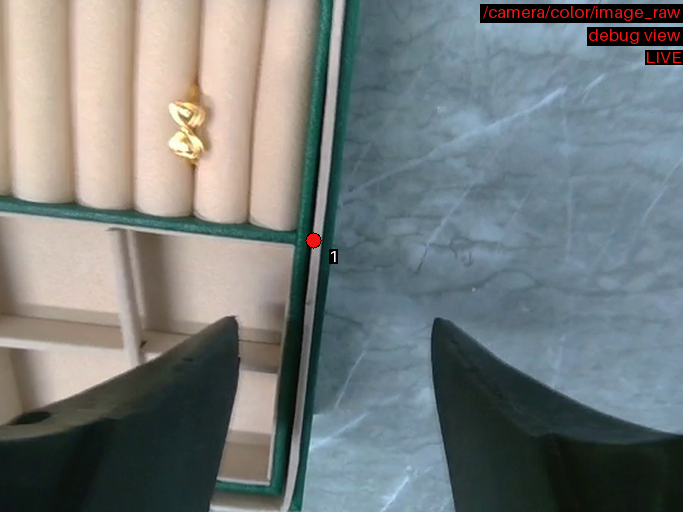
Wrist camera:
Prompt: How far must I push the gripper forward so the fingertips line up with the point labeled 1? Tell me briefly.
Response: 1.3 centimeters along the approach axis.

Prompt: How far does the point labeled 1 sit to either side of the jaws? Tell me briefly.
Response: From here, 0.5 centimeters to the left.

